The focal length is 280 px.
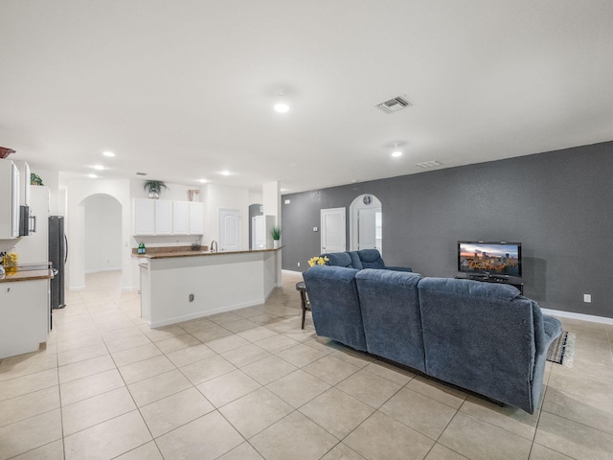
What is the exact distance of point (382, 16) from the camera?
5.46ft

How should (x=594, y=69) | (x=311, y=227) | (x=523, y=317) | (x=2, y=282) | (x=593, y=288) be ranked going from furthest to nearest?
(x=311, y=227)
(x=593, y=288)
(x=2, y=282)
(x=594, y=69)
(x=523, y=317)

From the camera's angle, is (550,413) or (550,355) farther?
(550,355)

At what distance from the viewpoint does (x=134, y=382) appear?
2.54 meters

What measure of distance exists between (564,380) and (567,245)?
287 cm

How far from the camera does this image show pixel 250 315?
449 cm

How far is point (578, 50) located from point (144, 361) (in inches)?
182

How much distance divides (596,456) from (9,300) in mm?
5248

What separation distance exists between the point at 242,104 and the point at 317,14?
136cm

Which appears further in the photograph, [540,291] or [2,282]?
[540,291]

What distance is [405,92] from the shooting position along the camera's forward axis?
101 inches

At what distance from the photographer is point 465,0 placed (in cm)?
155

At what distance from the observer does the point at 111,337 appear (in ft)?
11.9

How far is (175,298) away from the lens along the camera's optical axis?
4.17m

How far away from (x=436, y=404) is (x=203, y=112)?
3458 mm

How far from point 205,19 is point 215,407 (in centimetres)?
269

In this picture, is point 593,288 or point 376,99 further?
point 593,288

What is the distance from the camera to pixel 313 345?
10.9 ft

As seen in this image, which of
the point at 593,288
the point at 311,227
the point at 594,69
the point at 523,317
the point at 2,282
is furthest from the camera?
the point at 311,227

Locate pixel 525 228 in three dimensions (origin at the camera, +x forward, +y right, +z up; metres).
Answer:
(4.86, 3.81, 0.02)

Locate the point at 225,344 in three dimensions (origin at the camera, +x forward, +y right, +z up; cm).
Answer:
(336, -97, -138)

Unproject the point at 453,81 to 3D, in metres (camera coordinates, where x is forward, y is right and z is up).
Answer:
(2.39, 1.26, 1.26)

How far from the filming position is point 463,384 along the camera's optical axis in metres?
2.26
